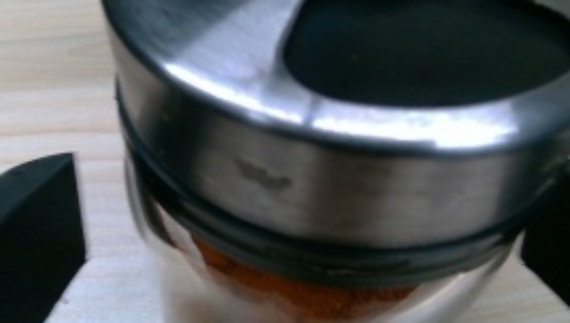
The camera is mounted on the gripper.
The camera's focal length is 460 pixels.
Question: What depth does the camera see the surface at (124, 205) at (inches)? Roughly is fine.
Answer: Approximately 7 inches.

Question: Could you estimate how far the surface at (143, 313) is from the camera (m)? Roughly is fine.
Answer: Estimated at 0.14 metres.

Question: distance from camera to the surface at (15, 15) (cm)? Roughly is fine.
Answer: Roughly 24 centimetres.

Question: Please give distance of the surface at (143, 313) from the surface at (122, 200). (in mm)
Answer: That's roughly 45 millimetres.

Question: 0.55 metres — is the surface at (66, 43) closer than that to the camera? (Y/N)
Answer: Y

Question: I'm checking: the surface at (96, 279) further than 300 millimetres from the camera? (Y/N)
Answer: N

